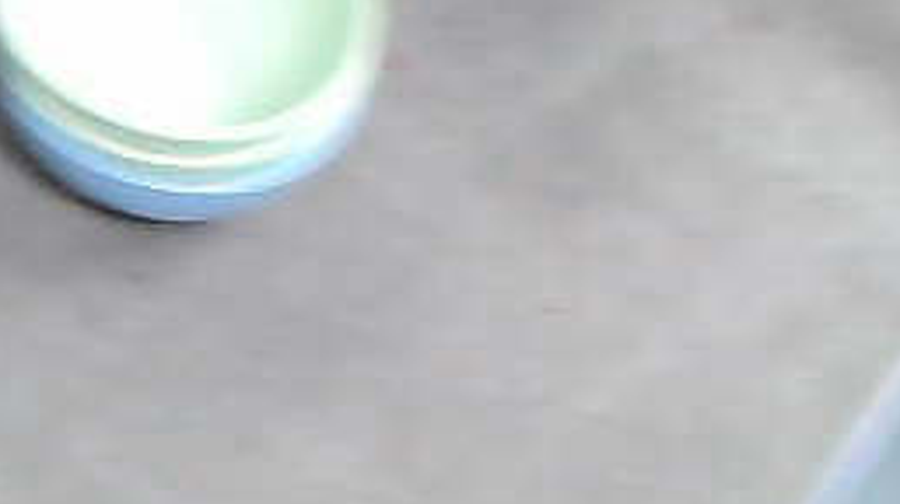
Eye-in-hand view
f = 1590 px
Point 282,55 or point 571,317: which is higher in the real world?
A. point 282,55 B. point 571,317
A
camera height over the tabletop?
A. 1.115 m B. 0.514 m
B
